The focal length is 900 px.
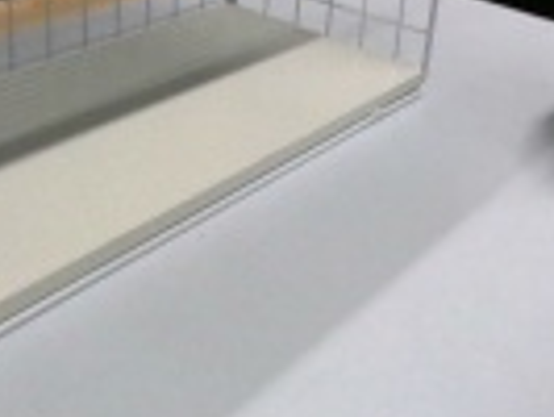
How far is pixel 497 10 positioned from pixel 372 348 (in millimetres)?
437

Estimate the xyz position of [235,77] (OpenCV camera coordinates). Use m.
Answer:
(-0.023, -0.074, 0.505)

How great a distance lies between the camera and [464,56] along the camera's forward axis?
1.971 feet

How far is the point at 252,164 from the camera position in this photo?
42.3cm

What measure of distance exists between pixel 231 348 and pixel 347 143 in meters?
0.176

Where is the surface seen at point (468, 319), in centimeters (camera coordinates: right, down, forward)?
(7.6, 4.3, 35.9)

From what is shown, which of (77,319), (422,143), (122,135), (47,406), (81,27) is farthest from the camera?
(81,27)

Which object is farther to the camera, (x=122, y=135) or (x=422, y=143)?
(x=422, y=143)

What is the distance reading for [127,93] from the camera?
0.476 m

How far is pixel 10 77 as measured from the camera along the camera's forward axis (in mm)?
480

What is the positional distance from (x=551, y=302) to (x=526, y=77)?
0.816 feet

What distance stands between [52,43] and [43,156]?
0.132 metres

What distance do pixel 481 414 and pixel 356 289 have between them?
0.077 meters

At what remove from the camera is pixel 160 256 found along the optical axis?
0.379 m

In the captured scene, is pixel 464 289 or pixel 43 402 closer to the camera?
pixel 43 402

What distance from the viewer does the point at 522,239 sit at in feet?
1.351

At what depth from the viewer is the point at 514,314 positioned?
363 millimetres

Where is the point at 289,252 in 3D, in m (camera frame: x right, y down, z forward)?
(0.006, 0.018, 0.389)

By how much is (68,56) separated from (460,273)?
0.258m

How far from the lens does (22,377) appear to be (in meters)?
0.313

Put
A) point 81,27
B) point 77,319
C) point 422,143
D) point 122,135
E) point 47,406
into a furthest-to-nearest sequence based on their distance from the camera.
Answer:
1. point 81,27
2. point 422,143
3. point 122,135
4. point 77,319
5. point 47,406

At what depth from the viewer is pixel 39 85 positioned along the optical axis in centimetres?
47.3
